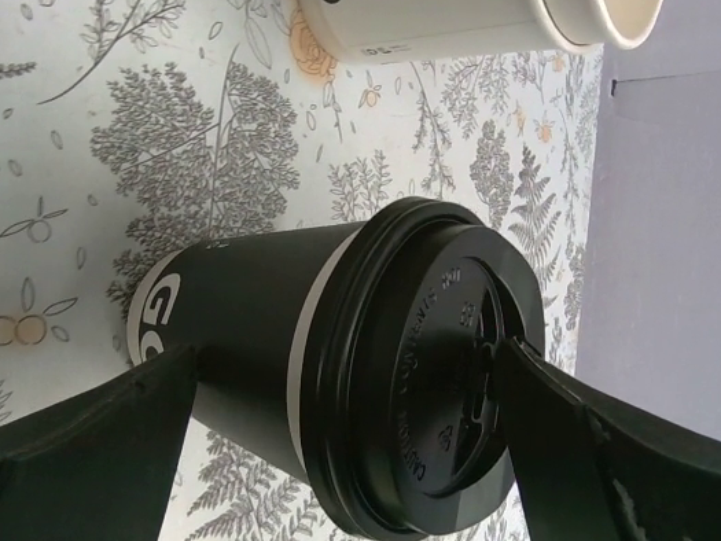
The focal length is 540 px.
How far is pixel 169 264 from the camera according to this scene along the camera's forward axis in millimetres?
184

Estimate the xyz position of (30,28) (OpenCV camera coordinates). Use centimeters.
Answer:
(-10.0, -7.3, 16.2)

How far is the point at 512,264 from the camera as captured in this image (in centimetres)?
14.7

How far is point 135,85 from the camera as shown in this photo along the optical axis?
18.7 cm

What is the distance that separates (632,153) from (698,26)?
0.371 feet

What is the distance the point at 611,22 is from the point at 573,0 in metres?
0.016

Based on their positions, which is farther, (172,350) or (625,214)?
(625,214)

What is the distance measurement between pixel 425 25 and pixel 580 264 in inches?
14.35

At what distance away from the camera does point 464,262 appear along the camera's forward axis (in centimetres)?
13.3

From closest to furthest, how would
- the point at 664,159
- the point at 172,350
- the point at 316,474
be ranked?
the point at 316,474, the point at 172,350, the point at 664,159

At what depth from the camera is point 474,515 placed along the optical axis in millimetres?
137

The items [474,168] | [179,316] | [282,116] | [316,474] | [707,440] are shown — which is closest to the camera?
[707,440]

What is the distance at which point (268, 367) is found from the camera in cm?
12.4

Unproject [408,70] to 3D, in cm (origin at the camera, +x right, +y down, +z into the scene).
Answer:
(2.6, -10.8, 29.6)

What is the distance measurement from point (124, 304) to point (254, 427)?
0.087m

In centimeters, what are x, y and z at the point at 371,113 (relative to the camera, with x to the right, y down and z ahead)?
(0.5, -8.0, 27.7)

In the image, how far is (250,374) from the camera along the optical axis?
5.10 inches

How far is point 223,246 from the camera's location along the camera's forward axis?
6.78 inches

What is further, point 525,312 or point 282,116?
point 282,116

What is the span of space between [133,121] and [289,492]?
0.180 m

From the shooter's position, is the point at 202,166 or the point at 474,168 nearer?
the point at 202,166

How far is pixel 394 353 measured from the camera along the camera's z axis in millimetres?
111

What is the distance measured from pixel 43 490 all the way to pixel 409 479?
72mm
